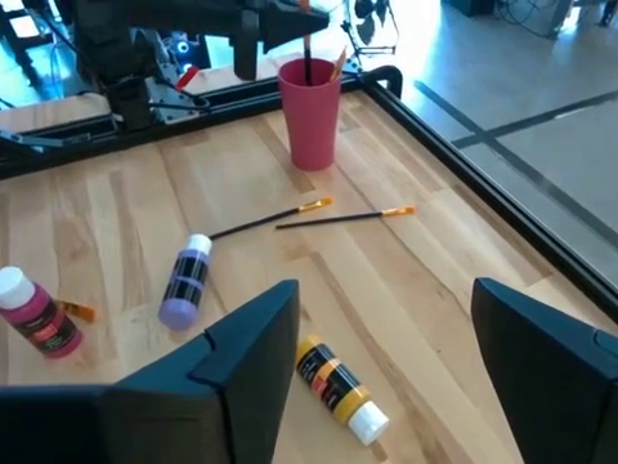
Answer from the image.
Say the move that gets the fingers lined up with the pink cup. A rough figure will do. left 7 centimetres; up 1 centimetre
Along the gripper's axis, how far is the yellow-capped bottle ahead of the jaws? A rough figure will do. about 18 centimetres
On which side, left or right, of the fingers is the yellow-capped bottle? left
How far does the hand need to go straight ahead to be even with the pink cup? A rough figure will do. about 43 centimetres
